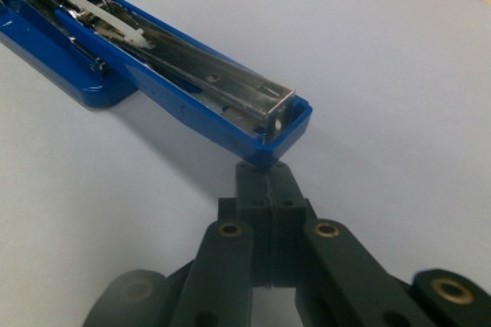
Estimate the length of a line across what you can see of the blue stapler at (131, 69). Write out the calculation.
Physical size ~ 4.4 cm
Edges: (113, 104), (157, 20)
Size in pixels = sqrt((157 - 113)**2 + (104 - 20)**2) = 95 px
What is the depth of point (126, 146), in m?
0.128
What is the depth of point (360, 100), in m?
0.150
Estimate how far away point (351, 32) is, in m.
0.180
